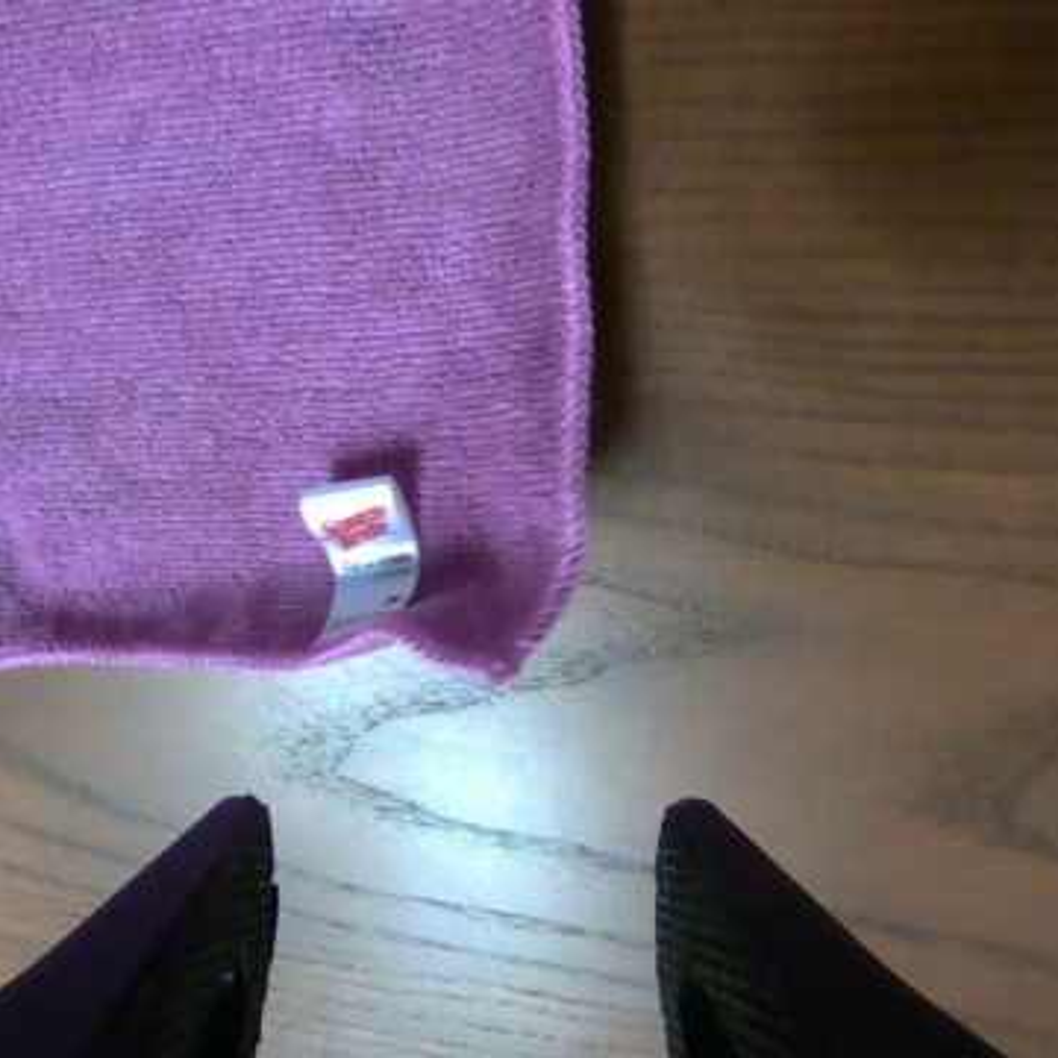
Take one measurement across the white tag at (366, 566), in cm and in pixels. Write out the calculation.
Actual size ≈ 2.9 cm
Edges: (352, 479), (375, 621)
Apparent size = √((375 − 352)² + (621 − 479)²) = 144 px
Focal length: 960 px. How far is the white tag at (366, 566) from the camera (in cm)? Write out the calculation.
Distance from the camera = focal length × actual size ÷ apparent size = 960 × 2.9 ÷ 144 = 19.3 cm
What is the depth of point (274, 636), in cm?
20.3
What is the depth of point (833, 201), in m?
0.169
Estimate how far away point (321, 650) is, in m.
0.195
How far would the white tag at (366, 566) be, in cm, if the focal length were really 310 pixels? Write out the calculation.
Distance from the camera = focal length × actual size ÷ apparent size = 310 × 2.9 ÷ 144 = 6.2 cm
